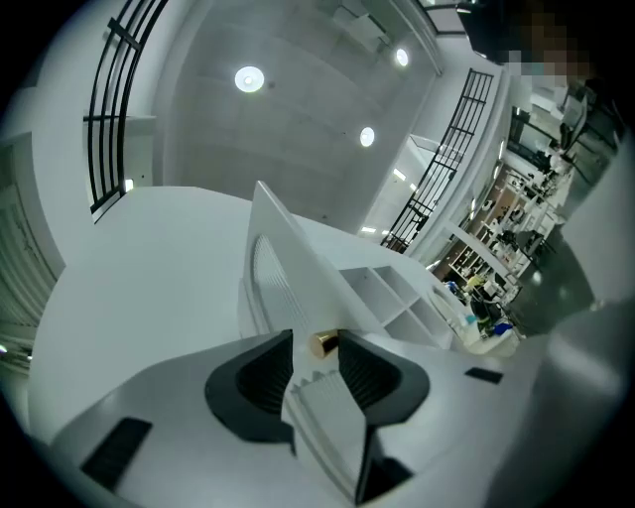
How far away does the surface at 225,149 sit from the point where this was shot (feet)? 10.7ft.
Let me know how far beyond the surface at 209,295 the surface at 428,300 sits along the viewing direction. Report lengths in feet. 2.6ft, approximately.
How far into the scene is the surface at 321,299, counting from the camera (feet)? 0.4ft, roughly.
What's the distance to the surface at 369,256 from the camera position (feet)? About 5.6ft.
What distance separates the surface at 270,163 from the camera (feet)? The depth is 13.3ft.
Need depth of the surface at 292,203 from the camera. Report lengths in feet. About 16.7ft from the camera.
